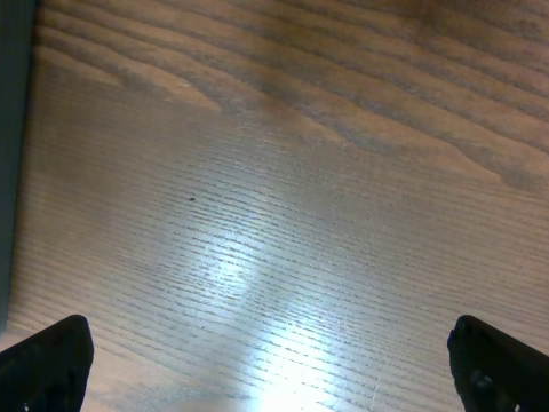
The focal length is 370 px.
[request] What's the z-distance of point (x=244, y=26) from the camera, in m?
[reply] 0.199
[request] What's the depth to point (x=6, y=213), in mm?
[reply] 224
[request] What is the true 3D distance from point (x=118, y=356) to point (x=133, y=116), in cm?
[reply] 16.4
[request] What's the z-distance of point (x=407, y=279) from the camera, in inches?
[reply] 8.8
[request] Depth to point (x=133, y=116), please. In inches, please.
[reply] 8.5
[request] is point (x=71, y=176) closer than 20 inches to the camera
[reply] Yes.
